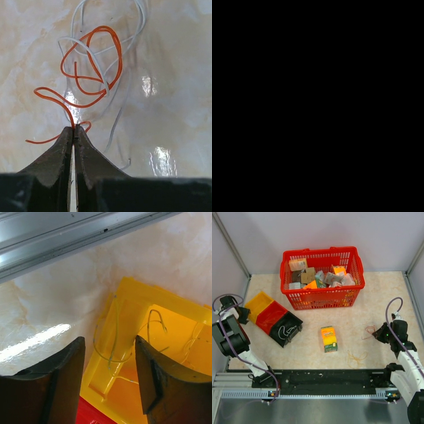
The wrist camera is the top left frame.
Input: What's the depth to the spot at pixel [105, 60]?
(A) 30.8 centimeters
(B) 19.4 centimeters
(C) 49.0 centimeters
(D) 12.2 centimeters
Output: B
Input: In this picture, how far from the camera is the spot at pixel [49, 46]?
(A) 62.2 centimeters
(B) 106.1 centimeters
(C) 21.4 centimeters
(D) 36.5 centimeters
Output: C
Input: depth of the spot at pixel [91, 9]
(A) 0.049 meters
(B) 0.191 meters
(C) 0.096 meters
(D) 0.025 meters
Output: B
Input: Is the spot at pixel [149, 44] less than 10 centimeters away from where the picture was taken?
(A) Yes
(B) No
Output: B
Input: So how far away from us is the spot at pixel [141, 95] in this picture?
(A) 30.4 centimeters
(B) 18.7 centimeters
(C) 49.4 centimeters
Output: B
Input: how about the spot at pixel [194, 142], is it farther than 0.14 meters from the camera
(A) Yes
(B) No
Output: A
